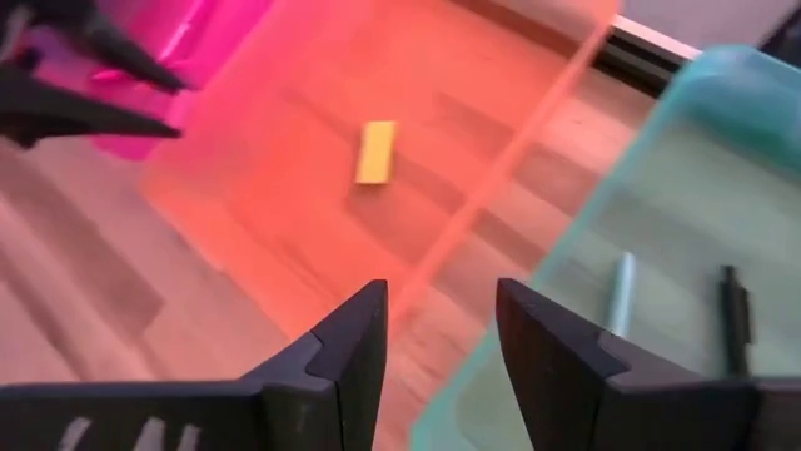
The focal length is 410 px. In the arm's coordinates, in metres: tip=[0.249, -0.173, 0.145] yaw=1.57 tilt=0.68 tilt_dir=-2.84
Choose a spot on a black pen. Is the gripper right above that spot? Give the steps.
Black pen: pixel (735, 308)
Spot straight below the gripper: (484, 323)
Offset right in the image ≈ 0.138 m
Offset up in the image ≈ 0.006 m
Image right, in the arm's axes = (cos(yaw), sin(yaw)) = (cos(1.57), sin(1.57)) = (0.001, 1.000)
Image up, in the arm's axes = (-sin(yaw), cos(yaw)) = (-1.000, 0.001)
Move = offset right · image right + offset up · image up = 0.138 · (0.001, 1.000) + 0.006 · (-1.000, 0.001) = (-0.006, 0.138) m
New position = tip + move = (0.249, -0.173) + (-0.006, 0.138) = (0.243, -0.035) m
Length of the move = √((-0.006)² + 0.138²) = 0.138 m
Lined up (within 0.02 m)? 0.138 ≥ 0.02, so no
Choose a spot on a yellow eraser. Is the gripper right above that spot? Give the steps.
Yellow eraser: pixel (373, 168)
Spot straight below the gripper: (484, 323)
Offset right in the image ≈ -0.070 m
Offset up in the image ≈ 0.106 m
Image right, in the arm's axes = (cos(yaw), sin(yaw)) = (cos(1.57), sin(1.57)) = (0.001, 1.000)
Image up, in the arm's axes = (-sin(yaw), cos(yaw)) = (-1.000, 0.001)
Move = offset right · image right + offset up · image up = -0.070 · (0.001, 1.000) + 0.106 · (-1.000, 0.001) = (-0.106, -0.070) m
New position = tip + move = (0.249, -0.173) + (-0.106, -0.070) = (0.143, -0.243) m
Length of the move = √((-0.106)² + (-0.070)²) = 0.127 m
Lined up (within 0.02 m)? 0.127 ≥ 0.02, so no
